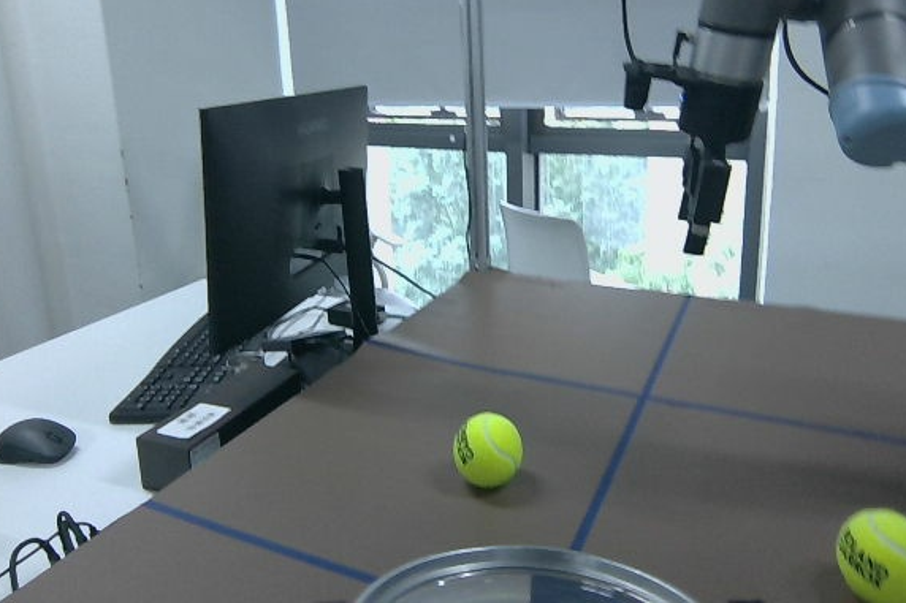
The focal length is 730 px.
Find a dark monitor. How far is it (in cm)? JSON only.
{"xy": [285, 216], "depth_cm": 106.5}
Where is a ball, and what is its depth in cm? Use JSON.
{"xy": [884, 551], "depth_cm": 54.1}
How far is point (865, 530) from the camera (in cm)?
55.6
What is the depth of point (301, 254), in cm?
112.3
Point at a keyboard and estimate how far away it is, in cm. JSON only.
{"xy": [187, 372], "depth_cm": 116.1}
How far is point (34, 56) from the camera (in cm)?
208.1
